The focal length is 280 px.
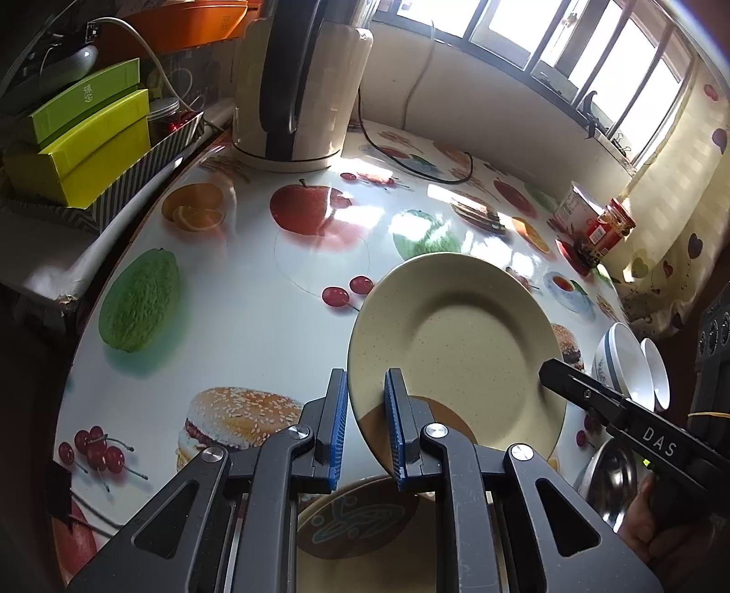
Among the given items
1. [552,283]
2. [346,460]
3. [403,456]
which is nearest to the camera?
[403,456]

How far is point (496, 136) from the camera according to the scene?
0.454 meters

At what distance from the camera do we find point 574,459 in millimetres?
186

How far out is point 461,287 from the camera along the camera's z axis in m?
0.163

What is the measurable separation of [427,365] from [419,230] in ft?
0.595

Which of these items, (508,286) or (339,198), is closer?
(508,286)

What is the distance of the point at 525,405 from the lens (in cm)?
14.4

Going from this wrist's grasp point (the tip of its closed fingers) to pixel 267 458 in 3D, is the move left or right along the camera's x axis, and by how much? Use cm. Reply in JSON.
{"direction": "left", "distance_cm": 2.5}

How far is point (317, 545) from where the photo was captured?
0.345 ft

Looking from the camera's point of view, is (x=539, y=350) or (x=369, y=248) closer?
(x=539, y=350)

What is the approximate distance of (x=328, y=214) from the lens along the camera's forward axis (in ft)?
0.851

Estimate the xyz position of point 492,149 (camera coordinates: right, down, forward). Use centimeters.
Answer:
(27.5, -33.2, 48.0)

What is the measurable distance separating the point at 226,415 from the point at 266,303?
83 mm

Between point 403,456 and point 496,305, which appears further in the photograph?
point 496,305

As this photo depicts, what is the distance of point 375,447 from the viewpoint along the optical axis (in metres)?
0.108

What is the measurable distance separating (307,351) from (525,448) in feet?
0.482

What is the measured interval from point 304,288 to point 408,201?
175 mm

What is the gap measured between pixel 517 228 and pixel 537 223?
8.5cm

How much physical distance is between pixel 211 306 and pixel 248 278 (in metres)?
0.036

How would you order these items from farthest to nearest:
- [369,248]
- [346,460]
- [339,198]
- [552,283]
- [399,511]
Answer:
[552,283], [339,198], [369,248], [346,460], [399,511]

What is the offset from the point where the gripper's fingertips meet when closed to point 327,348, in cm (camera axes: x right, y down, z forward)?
(-2.4, -0.6, 5.9)

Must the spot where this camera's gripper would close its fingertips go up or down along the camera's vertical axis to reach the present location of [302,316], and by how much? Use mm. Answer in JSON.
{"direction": "up", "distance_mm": 27}

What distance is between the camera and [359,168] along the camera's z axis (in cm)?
32.3

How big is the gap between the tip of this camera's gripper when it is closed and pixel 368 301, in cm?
3.8

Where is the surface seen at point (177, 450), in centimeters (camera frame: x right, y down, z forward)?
(-11.2, 8.7, 12.6)

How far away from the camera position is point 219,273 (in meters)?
0.194

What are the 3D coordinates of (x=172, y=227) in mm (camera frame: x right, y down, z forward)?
(-171, -71, 202)
